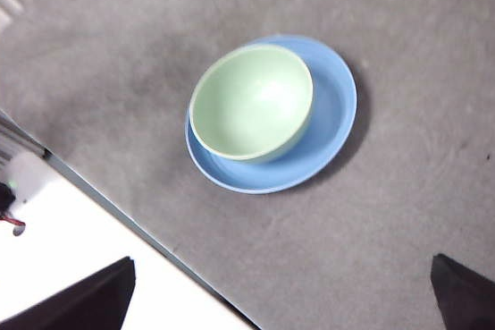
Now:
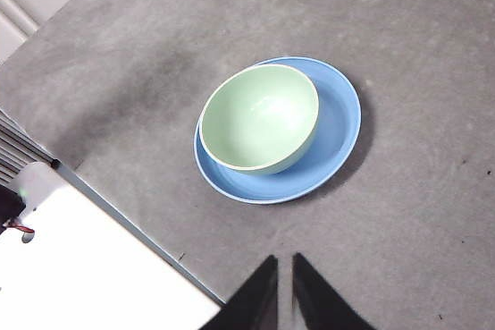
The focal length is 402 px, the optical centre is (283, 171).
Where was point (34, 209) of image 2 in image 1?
[24, 201]
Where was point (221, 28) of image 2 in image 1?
[210, 6]
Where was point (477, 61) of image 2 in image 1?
[478, 38]
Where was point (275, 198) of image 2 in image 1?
[270, 188]
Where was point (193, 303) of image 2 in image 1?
[190, 297]
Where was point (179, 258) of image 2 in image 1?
[173, 250]
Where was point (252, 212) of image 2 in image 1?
[247, 201]
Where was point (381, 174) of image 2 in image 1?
[377, 160]
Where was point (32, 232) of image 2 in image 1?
[23, 224]
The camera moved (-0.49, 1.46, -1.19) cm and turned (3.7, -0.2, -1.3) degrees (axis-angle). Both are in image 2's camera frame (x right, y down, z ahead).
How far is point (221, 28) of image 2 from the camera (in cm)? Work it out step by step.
Match in image 1: (210, 6)
Lens distortion: small
Corrected for the turn = (210, 6) rotated by (-3.7, 0.2, 1.3) degrees = (217, 34)
Disparity in y = 34 - 28 = 6 px, too small to triangulate
Depth by eye ~ 59.7 cm
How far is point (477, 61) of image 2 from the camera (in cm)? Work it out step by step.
Match in image 1: (478, 38)
Lens distortion: small
Corrected for the turn = (478, 38) rotated by (-3.7, 0.2, 1.3) degrees = (479, 70)
Disparity in y = 70 - 61 = 9 px, too small to triangulate
Depth by eye ~ 45.5 cm
